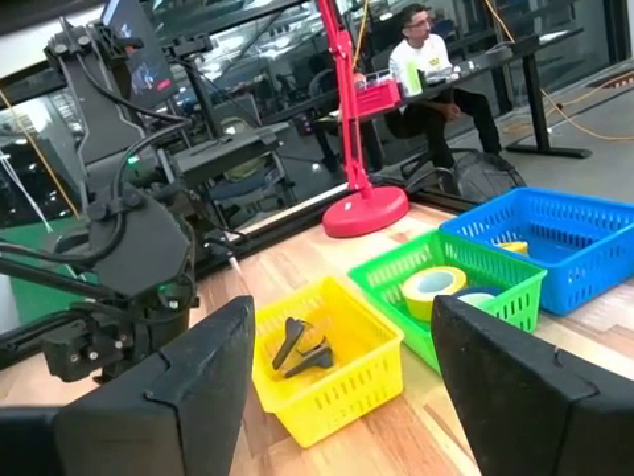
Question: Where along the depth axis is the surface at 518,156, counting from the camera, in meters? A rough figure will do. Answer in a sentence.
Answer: The surface at 518,156 has a depth from the camera of 3.06 meters.

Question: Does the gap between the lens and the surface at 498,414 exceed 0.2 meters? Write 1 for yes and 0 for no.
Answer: 0

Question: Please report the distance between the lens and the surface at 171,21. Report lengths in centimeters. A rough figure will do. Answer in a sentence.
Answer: The range from the camera to the surface at 171,21 is 312 centimeters.

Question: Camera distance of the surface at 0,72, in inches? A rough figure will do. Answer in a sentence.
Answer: From the viewpoint of this photo, the surface at 0,72 is 130 inches away.

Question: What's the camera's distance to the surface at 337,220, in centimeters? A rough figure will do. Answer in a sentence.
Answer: From where the picture was taken, the surface at 337,220 is about 71 centimeters away.

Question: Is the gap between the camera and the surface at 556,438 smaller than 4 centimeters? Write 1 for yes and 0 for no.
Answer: 0

